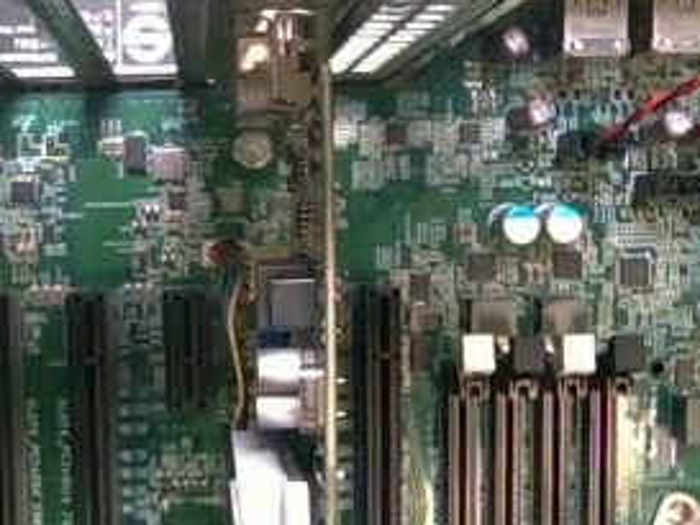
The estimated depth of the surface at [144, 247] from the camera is 21.5 centimetres.
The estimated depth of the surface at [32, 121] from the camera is 21.0 centimetres.
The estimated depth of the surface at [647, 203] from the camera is 23.0 centimetres.
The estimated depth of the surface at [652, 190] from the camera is 22.8 centimetres.
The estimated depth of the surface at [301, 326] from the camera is 14.9 centimetres.
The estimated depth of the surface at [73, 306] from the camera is 21.1 centimetres.
